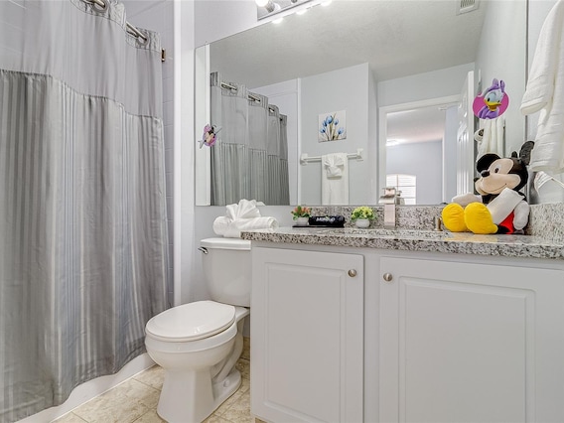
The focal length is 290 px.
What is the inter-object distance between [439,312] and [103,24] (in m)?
1.91

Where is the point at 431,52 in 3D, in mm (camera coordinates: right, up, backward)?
(702, 752, -1416)

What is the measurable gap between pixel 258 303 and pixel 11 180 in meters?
1.09

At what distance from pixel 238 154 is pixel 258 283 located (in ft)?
3.38

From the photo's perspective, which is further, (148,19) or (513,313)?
(148,19)

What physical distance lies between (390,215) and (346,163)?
1.20 feet

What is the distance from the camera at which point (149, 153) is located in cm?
168

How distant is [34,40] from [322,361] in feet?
5.58

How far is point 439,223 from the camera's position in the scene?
131 centimetres

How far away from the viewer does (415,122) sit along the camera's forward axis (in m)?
1.47

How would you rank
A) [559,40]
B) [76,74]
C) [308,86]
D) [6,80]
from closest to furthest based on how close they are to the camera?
[559,40], [6,80], [76,74], [308,86]

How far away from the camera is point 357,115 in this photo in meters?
1.55

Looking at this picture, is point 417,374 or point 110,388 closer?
point 417,374

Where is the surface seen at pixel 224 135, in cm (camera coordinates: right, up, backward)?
(-39, 51, -195)

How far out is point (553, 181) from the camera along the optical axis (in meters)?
0.91

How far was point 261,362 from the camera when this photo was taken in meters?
1.16

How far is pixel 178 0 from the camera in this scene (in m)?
1.91

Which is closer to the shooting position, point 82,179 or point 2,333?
point 2,333

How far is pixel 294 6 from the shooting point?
1.68 m

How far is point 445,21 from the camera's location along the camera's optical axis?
139cm

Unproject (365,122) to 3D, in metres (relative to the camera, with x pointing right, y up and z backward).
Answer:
(0.43, 0.46, -1.54)

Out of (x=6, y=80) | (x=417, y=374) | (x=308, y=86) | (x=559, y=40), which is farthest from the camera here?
(x=308, y=86)

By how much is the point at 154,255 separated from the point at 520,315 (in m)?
1.64
